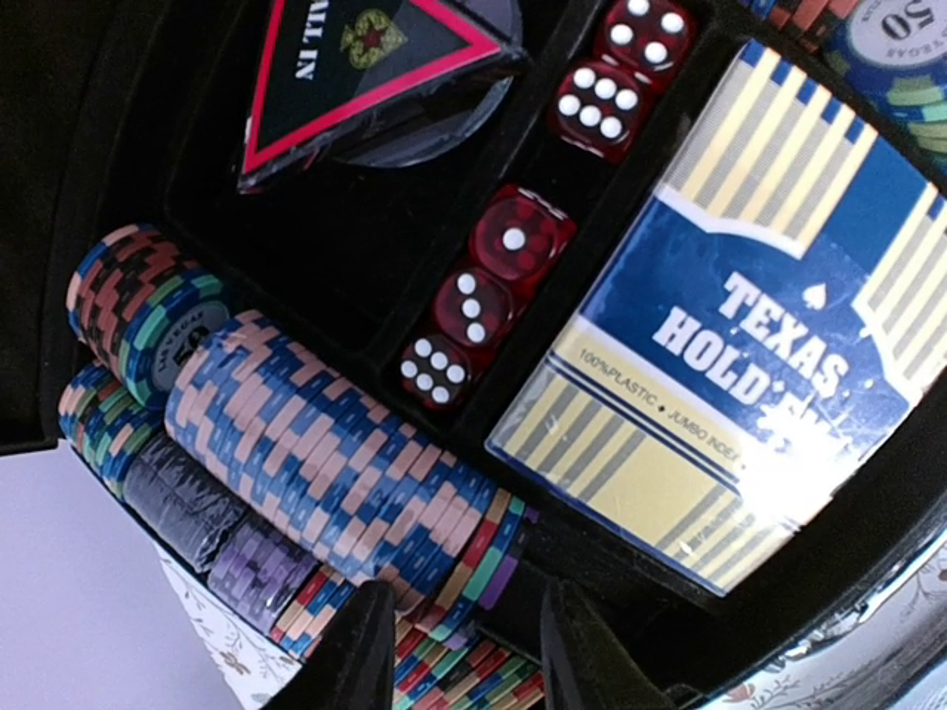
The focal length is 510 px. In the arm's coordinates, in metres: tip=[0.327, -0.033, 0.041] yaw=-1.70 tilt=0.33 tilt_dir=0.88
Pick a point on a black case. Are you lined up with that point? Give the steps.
Black case: pixel (126, 99)
Spot straight below the gripper: (471, 602)
Error right in the image ~ -0.082 m
Error up in the image ~ 0.107 m
Image right, in the arm's axes = (cos(yaw), sin(yaw)) = (cos(-1.70), sin(-1.70)) = (-0.129, -0.992)
Image up, in the arm's axes = (-sin(yaw), cos(yaw)) = (0.992, -0.129)
Move = error right * image right + error up * image up = -0.082 * (-0.129, -0.992) + 0.107 * (0.992, -0.129) = (0.117, 0.068) m
Target = tip + move = (0.327, -0.033) + (0.117, 0.068) = (0.444, 0.035) m
Distance to move = sqrt(0.117**2 + 0.068**2) = 0.135 m
Lined up (within 0.02 m)? 0.135 >= 0.02, so no
